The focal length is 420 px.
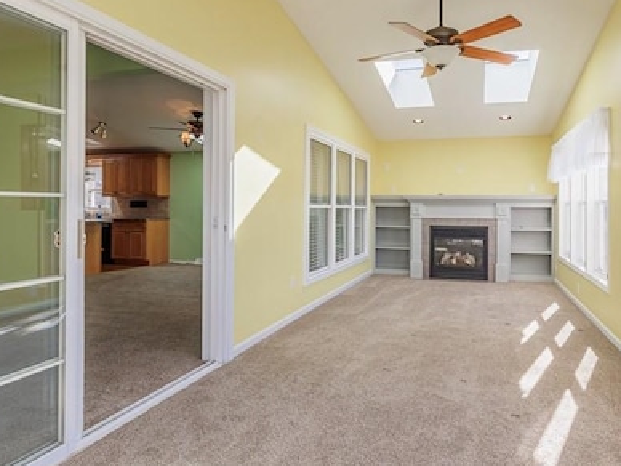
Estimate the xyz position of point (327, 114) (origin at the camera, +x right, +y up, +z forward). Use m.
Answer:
(0.25, 1.53, 5.33)

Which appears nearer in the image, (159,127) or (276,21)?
(276,21)

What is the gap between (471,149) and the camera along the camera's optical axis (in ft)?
23.0

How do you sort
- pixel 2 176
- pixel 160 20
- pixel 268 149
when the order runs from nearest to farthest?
1. pixel 2 176
2. pixel 160 20
3. pixel 268 149

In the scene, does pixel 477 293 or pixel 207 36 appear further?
pixel 477 293

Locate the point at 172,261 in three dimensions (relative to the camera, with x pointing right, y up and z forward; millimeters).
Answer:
(-2819, -572, 9326)

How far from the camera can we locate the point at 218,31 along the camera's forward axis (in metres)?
3.17

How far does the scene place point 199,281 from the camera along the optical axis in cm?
692

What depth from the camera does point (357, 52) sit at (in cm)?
479

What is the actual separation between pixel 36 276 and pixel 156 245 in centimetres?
729

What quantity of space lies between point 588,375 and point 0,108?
12.1 ft

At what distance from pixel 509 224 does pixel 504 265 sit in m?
0.66

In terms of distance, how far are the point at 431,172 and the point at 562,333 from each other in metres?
4.09

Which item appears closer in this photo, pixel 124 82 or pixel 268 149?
pixel 268 149

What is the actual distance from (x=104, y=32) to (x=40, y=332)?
59.4 inches

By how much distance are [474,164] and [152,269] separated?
6087 mm

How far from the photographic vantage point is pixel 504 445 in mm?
2049

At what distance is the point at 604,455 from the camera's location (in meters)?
1.90

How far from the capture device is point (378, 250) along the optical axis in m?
7.59

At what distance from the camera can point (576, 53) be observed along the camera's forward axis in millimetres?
4283

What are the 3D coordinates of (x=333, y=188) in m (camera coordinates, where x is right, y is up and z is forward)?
(0.35, 0.62, 5.62)

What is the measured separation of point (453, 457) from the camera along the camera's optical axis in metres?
1.99

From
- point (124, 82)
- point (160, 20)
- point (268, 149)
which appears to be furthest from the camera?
point (124, 82)
